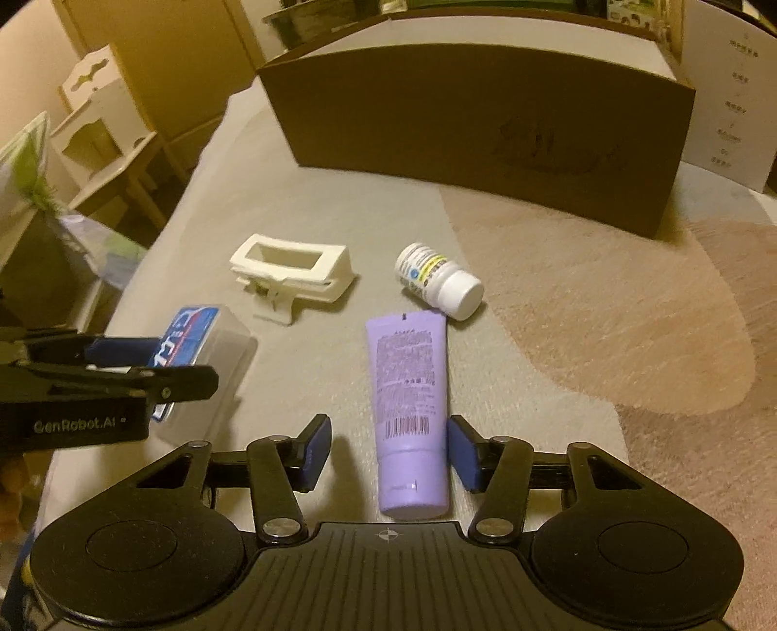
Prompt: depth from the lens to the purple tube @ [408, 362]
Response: Approximately 15.5 cm.

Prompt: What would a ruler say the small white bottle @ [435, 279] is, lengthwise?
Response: Approximately 5.2 cm.

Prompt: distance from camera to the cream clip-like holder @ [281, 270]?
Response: Approximately 21.2 cm.

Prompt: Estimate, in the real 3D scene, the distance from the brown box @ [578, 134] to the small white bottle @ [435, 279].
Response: Approximately 13.2 cm.

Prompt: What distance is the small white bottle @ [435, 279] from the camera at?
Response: Approximately 18.5 cm.

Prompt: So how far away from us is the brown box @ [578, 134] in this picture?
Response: Approximately 17.6 cm.

